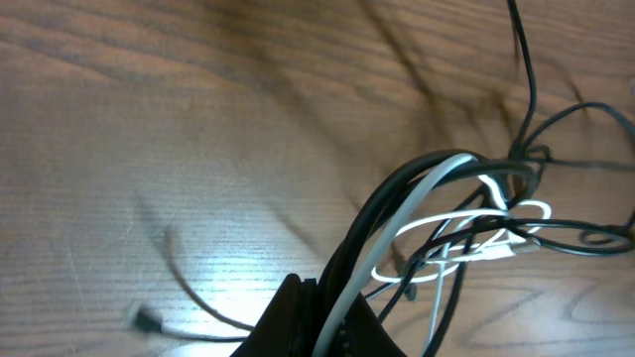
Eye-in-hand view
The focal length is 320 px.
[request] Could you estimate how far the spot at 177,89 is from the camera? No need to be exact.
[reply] 22 centimeters
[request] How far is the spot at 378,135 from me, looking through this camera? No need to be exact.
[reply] 26 centimeters
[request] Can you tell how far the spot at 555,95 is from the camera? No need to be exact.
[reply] 31 centimeters
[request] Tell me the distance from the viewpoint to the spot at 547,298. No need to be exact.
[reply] 35 centimeters
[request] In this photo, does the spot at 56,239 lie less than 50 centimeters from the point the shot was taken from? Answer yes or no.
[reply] yes
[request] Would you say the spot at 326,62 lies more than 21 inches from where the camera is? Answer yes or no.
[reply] no
